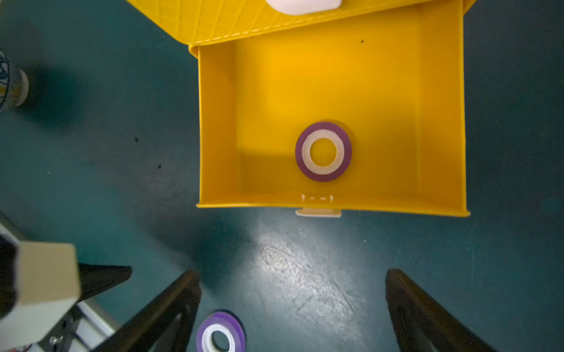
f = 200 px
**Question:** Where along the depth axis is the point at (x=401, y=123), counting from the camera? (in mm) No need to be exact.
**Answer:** 184 mm

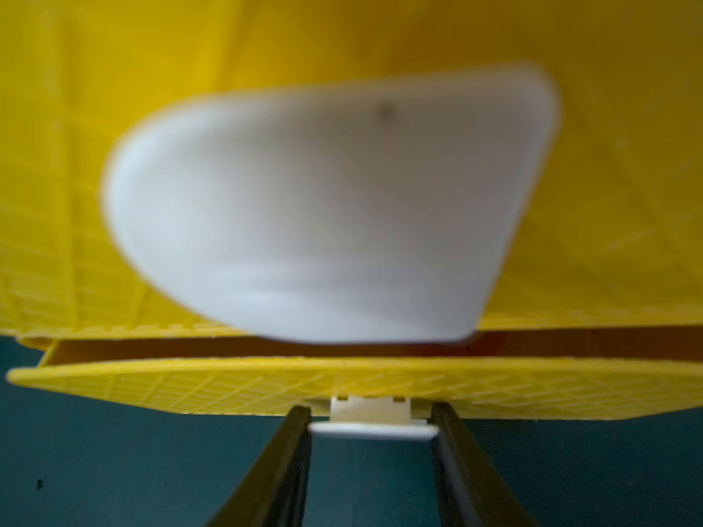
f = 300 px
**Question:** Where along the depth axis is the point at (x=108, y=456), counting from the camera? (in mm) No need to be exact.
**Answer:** 206 mm

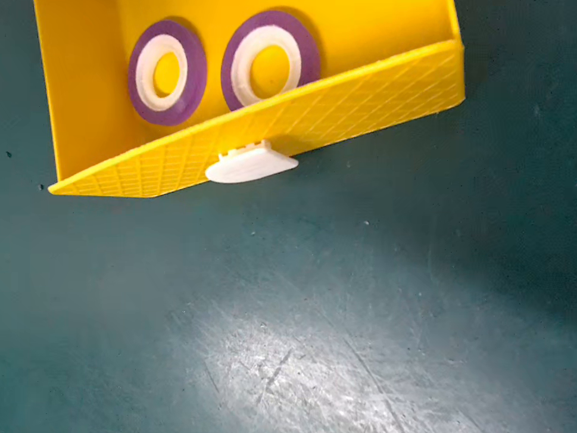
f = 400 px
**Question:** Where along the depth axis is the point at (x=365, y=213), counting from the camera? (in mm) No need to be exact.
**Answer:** 197 mm

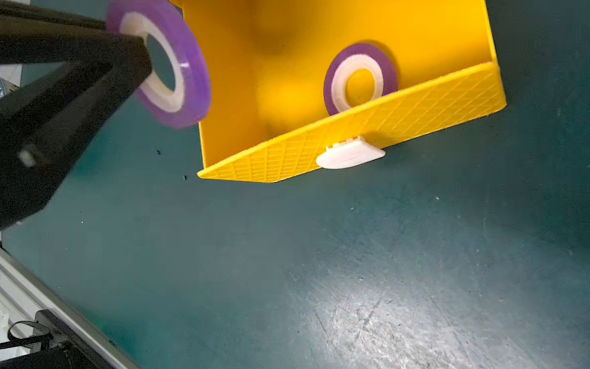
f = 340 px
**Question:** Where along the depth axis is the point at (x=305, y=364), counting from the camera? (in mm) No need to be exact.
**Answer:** 247 mm

